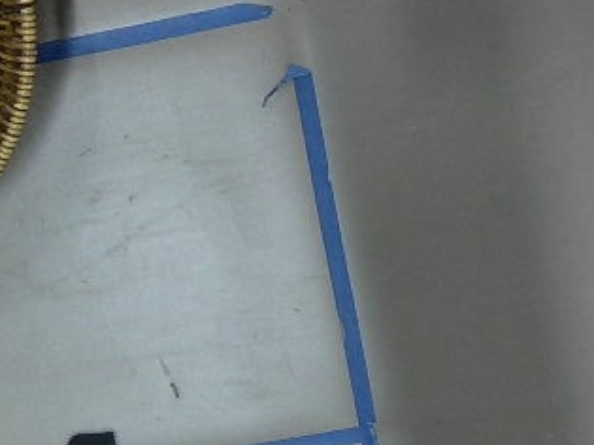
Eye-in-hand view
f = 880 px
pixel (x=357, y=16) camera distance	433 millimetres
pixel (x=234, y=129) depth (from camera)	450 millimetres
spatial distance pixel (x=234, y=129) to pixel (x=357, y=16)	84 millimetres
pixel (x=338, y=296) depth value	473 millimetres
sensor-to-pixel (x=336, y=87) distance	443 millimetres
